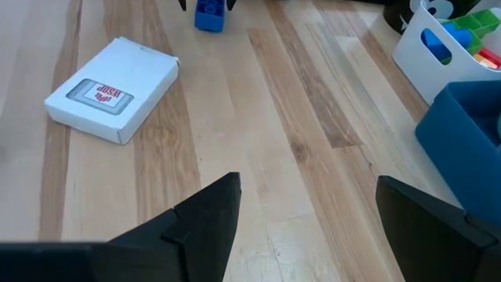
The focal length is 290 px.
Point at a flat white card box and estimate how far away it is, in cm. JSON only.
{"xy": [113, 89], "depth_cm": 23.3}
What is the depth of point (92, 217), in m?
0.192
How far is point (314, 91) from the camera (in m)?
0.333
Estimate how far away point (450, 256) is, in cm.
6.6
